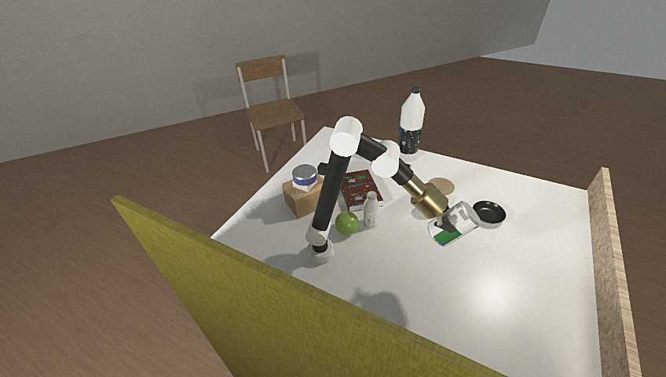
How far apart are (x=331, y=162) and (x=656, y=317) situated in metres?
2.210

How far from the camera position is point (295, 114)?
271.9 cm

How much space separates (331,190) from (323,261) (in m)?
0.289

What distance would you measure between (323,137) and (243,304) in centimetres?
95.0

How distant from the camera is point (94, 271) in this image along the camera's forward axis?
84.61 inches

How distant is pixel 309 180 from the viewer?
1.073 m

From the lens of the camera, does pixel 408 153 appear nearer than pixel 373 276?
No

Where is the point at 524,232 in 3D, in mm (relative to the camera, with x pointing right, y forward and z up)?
(631, 1051, -146)

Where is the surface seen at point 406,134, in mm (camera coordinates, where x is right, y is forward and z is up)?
(294, 1277, 216)

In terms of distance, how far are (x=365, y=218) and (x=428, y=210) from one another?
33.2 cm

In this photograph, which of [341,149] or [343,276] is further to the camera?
[343,276]

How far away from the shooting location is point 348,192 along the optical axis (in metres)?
1.188

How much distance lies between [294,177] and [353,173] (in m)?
0.286

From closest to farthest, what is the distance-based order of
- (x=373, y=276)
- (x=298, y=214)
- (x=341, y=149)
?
1. (x=341, y=149)
2. (x=373, y=276)
3. (x=298, y=214)

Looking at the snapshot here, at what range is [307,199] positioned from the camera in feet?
3.622

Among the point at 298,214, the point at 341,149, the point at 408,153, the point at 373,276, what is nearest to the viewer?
the point at 341,149

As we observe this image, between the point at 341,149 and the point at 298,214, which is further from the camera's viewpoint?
the point at 298,214

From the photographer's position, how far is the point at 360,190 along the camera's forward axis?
3.920 feet

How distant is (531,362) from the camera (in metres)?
0.759

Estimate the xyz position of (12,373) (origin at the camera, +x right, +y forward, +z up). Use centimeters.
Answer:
(-169.1, 168.4, -97.7)

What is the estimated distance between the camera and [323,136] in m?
1.539

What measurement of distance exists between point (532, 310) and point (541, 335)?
0.220ft

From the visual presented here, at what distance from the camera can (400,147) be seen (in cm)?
133.1
